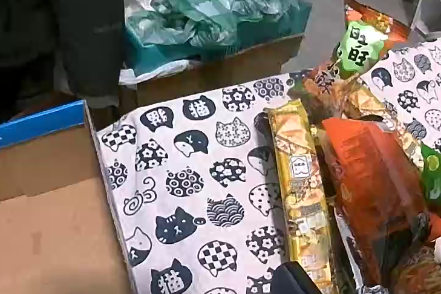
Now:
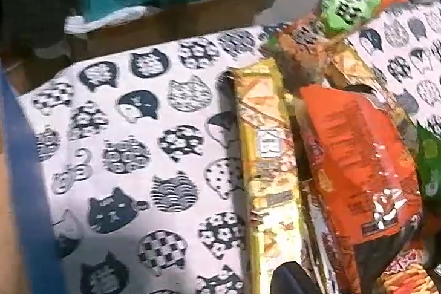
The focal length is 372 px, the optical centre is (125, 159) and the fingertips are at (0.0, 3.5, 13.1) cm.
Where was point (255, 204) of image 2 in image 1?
[291, 215]
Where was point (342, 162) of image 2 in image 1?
[358, 176]
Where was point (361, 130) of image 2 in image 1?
[372, 150]
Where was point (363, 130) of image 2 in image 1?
[373, 150]
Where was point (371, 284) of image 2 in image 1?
[389, 274]
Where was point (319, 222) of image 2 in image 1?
[344, 229]
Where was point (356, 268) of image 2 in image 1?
[376, 261]
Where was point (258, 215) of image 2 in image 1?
[294, 223]
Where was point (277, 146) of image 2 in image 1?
[307, 168]
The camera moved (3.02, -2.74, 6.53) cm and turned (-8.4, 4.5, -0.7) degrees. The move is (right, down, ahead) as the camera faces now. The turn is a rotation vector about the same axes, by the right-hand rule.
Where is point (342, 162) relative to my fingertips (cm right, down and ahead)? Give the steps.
In image 1: (358, 176)
Lens distortion: too large to triangulate
Estimated depth ≈ 23.3 cm
Right of the camera ≈ 15.5 cm
Down from the camera ≈ 0.2 cm
Offset = (right, down, depth) - fingertips = (15.5, 0.2, 23.3) - (0.0, 3.5, 13.1) = (15.5, -3.3, 10.2) cm
Would closing now pinch that exact spot? no
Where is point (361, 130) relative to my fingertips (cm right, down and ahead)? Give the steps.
In image 1: (372, 150)
Lens distortion: too large to triangulate
Estimated depth ≈ 23.0 cm
Right of the camera ≈ 17.2 cm
Down from the camera ≈ -2.1 cm
Offset = (right, down, depth) - fingertips = (17.2, -2.1, 23.0) - (0.0, 3.5, 13.1) = (17.2, -5.6, 9.9) cm
Would closing now pinch that exact spot? no
